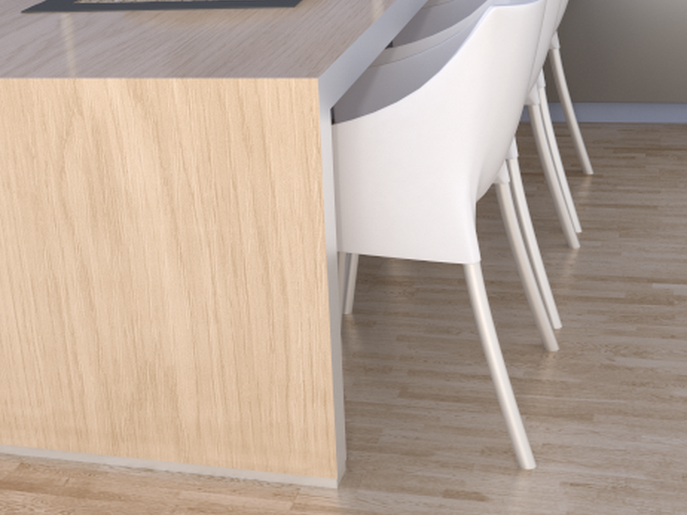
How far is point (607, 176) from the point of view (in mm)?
3804

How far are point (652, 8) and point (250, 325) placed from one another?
2.34 meters

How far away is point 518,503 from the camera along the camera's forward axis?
7.29ft

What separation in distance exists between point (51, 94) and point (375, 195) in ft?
1.85

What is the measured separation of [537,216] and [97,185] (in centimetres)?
163

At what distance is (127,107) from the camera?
2.10 meters

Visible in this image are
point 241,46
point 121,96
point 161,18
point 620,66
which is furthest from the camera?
point 620,66

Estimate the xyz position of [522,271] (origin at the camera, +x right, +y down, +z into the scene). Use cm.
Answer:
(35, 3, 269)

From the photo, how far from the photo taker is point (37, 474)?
2345mm

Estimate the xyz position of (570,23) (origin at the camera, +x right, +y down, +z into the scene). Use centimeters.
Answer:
(69, -72, 415)

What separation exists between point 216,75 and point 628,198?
5.97ft

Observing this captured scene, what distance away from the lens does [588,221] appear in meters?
3.47

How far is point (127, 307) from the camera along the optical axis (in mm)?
2241

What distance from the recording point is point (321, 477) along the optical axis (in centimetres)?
227

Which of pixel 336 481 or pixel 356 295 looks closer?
pixel 336 481

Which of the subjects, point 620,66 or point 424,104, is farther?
point 620,66

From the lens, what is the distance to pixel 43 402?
92.7 inches

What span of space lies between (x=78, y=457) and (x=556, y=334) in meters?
1.05

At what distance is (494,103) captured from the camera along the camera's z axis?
86.3 inches

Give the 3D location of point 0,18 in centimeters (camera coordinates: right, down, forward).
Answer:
(-71, -49, 266)

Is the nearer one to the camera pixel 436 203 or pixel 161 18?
pixel 436 203

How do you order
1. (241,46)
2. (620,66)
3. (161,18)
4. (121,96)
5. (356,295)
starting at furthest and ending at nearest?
(620,66) > (356,295) > (161,18) > (241,46) > (121,96)

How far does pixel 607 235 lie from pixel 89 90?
5.44ft
